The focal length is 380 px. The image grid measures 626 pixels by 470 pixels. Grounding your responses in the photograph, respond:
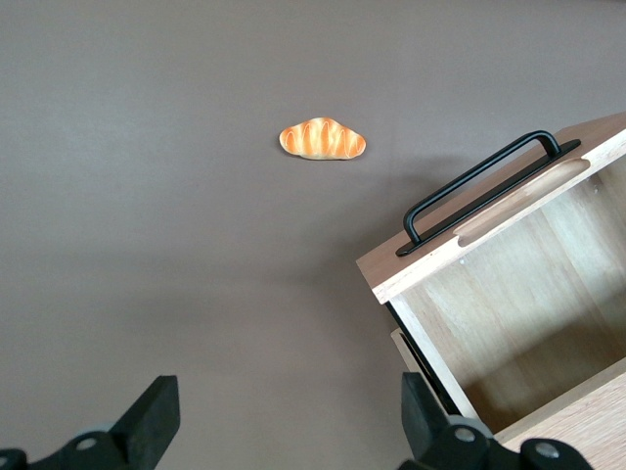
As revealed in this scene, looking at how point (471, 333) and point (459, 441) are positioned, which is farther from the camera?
point (471, 333)

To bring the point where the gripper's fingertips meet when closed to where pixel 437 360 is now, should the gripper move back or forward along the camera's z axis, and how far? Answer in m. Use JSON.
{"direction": "forward", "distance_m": 0.208}

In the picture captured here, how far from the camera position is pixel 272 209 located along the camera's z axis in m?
0.627

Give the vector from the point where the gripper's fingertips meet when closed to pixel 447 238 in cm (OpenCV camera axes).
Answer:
(13.3, -5.4, 18.4)

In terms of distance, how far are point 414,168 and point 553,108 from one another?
0.244 metres

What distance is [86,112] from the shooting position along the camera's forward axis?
1.981 feet

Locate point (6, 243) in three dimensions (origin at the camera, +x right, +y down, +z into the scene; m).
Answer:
(-0.517, 0.005, 0.630)

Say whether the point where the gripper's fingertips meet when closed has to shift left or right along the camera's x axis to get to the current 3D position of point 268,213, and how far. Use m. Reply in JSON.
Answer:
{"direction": "left", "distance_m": 0.066}

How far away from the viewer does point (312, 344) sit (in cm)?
65.7

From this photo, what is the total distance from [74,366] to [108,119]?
16.76 inches

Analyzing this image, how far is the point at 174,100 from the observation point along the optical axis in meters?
0.603

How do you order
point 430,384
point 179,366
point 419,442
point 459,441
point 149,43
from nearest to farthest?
1. point 459,441
2. point 419,442
3. point 430,384
4. point 149,43
5. point 179,366

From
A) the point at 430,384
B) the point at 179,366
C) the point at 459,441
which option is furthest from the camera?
the point at 179,366

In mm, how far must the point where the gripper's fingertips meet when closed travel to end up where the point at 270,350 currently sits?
516

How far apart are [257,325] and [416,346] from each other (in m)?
0.343

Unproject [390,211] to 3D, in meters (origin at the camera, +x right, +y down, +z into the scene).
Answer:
(0.124, -0.047, 0.631)

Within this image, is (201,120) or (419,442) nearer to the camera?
(419,442)

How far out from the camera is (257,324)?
65.1 centimetres

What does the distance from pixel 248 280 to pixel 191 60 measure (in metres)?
0.365

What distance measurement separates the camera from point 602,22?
1.950 feet

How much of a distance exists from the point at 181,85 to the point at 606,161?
0.569 metres

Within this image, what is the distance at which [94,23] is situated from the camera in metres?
0.587

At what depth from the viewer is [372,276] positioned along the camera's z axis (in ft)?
1.243

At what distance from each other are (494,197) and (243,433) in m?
0.582

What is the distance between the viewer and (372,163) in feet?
2.034

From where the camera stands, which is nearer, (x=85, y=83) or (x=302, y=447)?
(x=85, y=83)

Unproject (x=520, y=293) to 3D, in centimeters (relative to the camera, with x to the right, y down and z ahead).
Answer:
(23.4, 6.0, 43.0)
